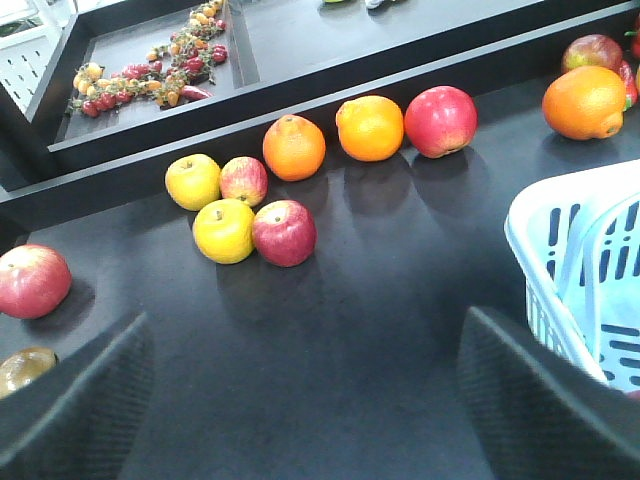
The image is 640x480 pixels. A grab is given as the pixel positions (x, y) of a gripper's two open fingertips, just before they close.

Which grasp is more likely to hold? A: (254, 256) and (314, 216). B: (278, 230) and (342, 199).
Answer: A

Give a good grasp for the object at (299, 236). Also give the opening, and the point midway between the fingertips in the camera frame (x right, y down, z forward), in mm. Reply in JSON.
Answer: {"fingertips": [[250, 248], [320, 223]], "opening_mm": 90, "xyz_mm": [-28, 21, 599]}

